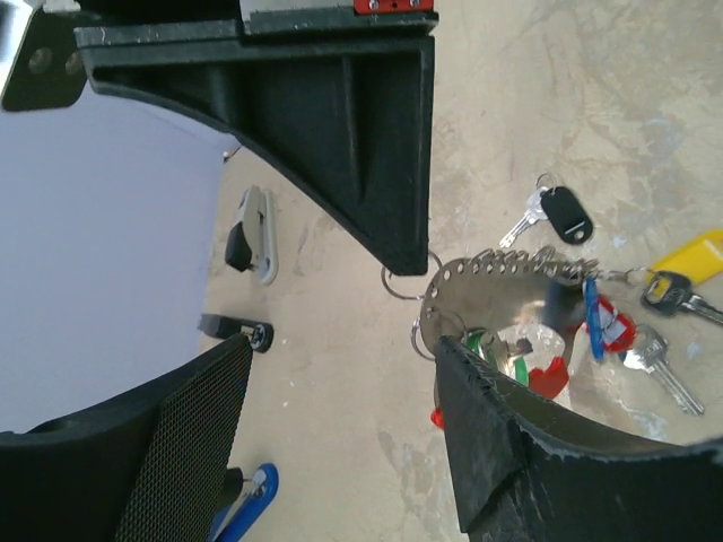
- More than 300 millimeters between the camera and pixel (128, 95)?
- no
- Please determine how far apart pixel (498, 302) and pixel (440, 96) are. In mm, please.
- about 316 millimeters
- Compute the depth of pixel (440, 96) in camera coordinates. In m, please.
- about 0.437 meters
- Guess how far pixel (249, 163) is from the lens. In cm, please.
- about 74.6 centimeters
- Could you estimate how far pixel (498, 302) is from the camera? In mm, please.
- about 185 millimeters
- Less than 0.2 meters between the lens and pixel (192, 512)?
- yes
